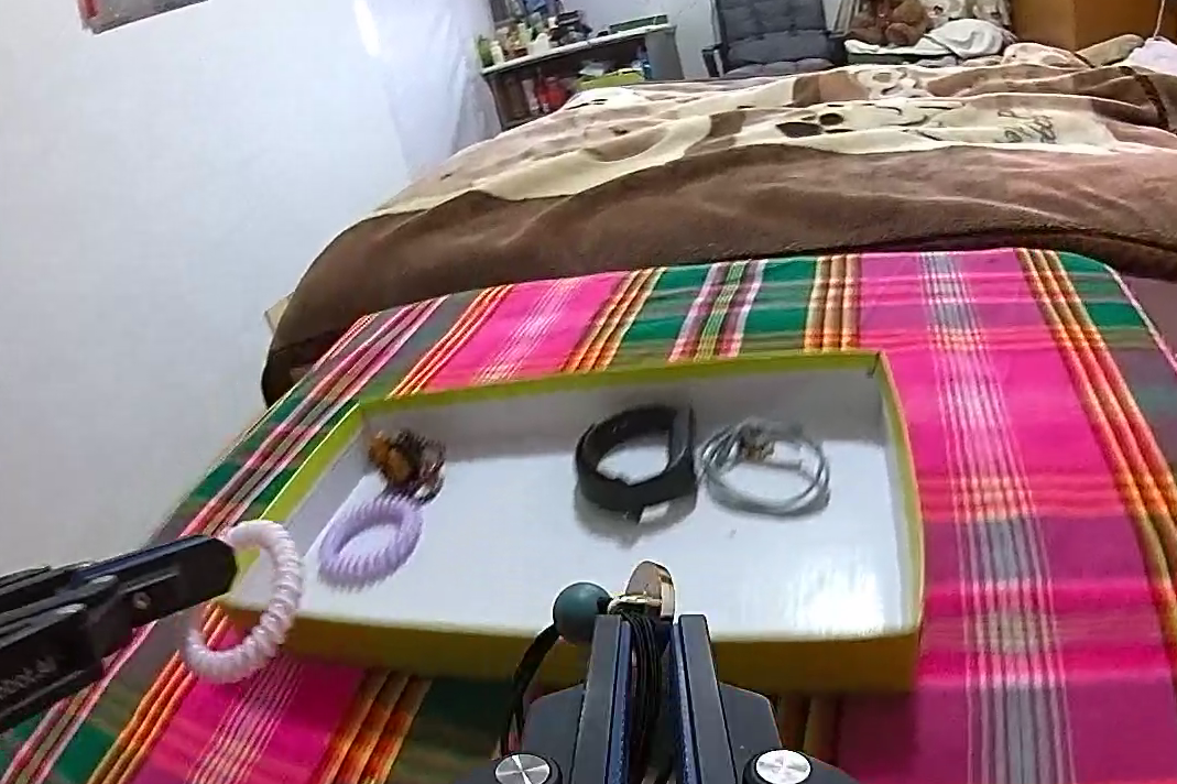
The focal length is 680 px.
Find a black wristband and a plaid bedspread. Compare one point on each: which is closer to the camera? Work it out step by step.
Black wristband: pixel (656, 421), depth: about 31.7 cm
Plaid bedspread: pixel (1121, 674), depth: about 16.8 cm
Depths: 16.8 < 31.7
Closer: plaid bedspread
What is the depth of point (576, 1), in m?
2.522
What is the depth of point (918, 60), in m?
2.029
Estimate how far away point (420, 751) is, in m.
0.210
